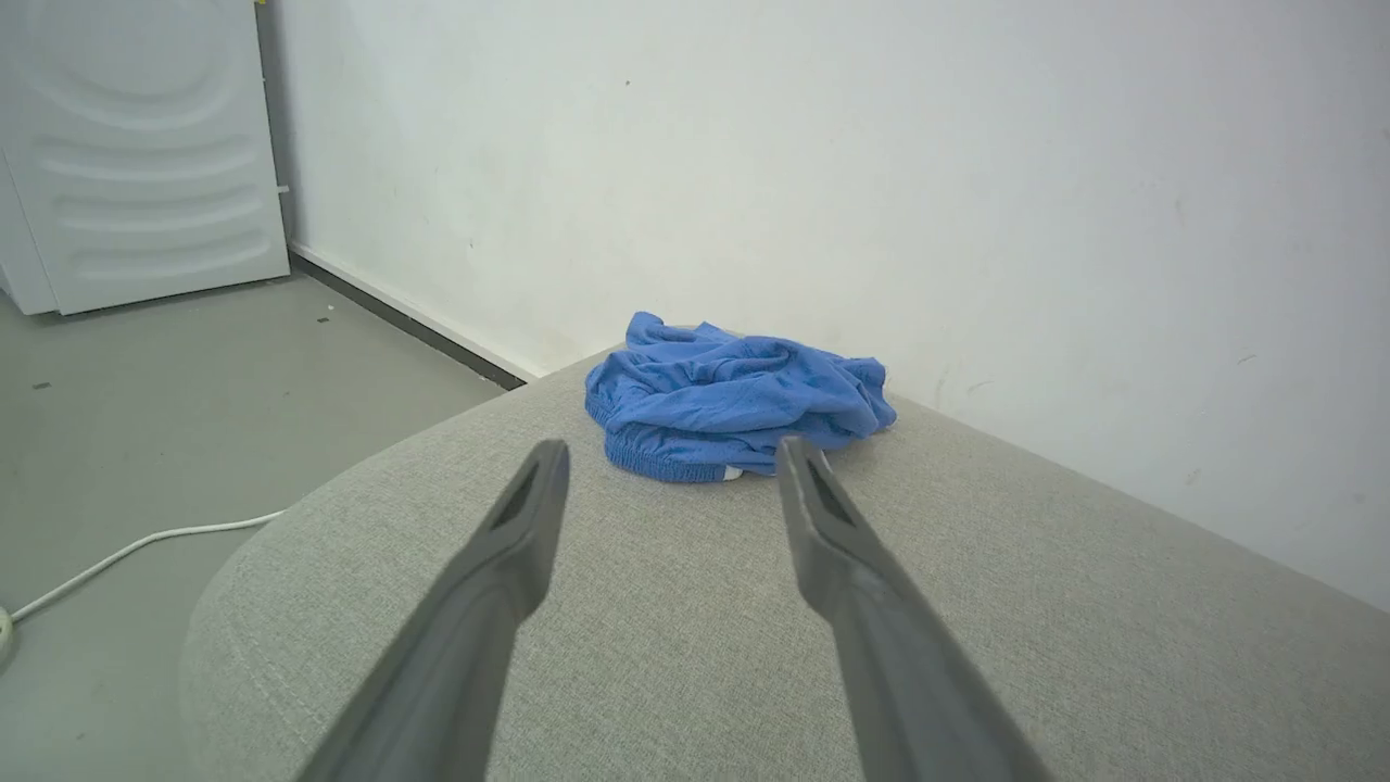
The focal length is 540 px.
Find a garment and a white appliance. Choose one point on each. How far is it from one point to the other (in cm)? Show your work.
Garment: at (738, 396), depth ≈ 32.6 cm
White appliance: at (131, 152), depth ≈ 100.6 cm
Difference in the image plane ≈ 123.4 cm
Depth difference = 100.6 − 32.6 = 68.0 cm
Total distance = √(difference in the image plane² + depth difference²) = √(123.4² + 68.0²) = 140.9 cm
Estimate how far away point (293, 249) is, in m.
1.434
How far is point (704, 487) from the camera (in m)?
0.331
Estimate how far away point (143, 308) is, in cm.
120.4
